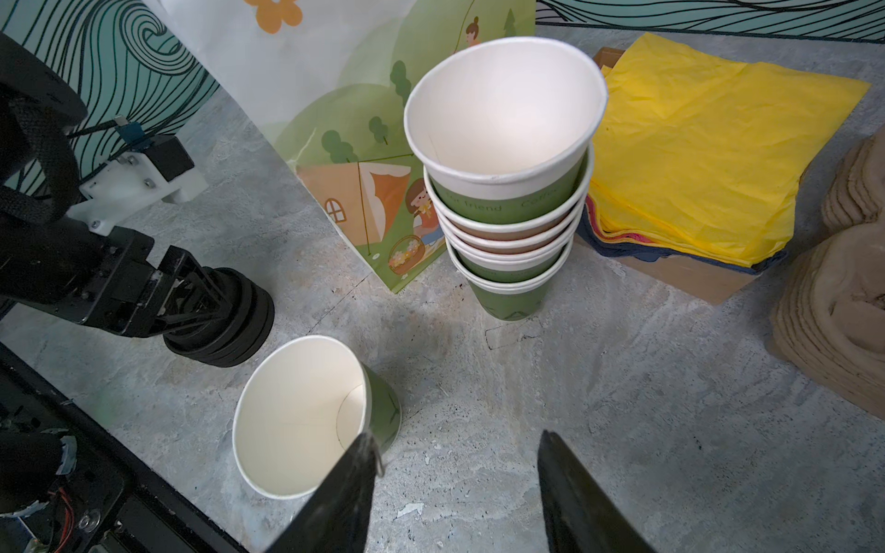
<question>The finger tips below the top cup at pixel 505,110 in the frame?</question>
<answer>Yes.</answer>
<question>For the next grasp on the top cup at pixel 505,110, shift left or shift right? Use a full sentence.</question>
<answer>For alignment with the top cup at pixel 505,110, the direction of travel is right.</answer>
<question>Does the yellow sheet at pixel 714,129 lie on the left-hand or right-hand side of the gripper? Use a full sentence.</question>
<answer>The lateral correction needed for the yellow sheet at pixel 714,129 is to the right.</answer>
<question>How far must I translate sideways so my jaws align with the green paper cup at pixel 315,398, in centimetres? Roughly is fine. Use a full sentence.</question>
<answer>The arm's lateral step to align the jaws with the green paper cup at pixel 315,398 is 12cm left.</answer>
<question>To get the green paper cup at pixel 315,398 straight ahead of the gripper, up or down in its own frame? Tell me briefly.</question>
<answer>Move down.</answer>
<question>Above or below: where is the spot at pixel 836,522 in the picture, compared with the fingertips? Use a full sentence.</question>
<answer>In the picture, the spot at pixel 836,522 is below the fingertips.</answer>
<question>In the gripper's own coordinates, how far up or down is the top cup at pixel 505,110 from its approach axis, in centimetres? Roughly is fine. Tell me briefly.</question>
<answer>Shift 9cm up.</answer>
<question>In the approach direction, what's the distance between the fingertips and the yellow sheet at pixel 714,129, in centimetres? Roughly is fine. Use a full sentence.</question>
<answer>The remaining forward travel before the fingers are even with the yellow sheet at pixel 714,129 is 27cm.</answer>
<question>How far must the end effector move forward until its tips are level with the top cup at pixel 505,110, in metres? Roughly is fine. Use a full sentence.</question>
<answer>The axial distance from the jaws to the top cup at pixel 505,110 is 0.13m.</answer>
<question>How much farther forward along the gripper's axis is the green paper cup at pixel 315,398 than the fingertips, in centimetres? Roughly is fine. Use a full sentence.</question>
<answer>The gripper's remaining advance to be level with the green paper cup at pixel 315,398 is 13cm.</answer>
